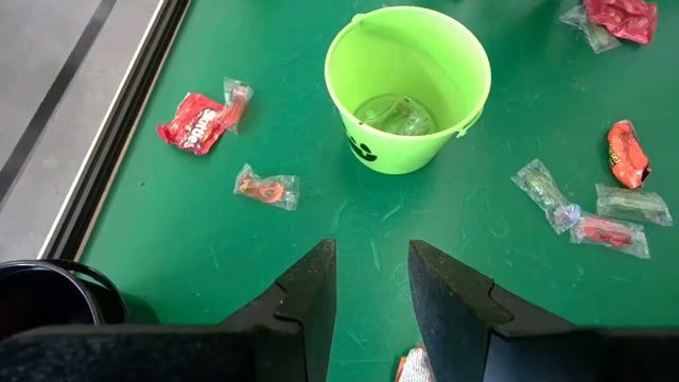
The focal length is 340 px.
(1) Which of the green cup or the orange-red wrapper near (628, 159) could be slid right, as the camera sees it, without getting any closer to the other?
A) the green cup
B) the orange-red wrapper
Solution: B)
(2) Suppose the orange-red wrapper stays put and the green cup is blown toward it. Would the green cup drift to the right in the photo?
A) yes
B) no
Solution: A)
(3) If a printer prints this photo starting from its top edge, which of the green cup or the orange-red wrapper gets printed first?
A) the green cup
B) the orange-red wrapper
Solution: A)
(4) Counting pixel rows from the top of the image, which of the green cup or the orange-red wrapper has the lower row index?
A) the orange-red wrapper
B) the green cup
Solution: B)
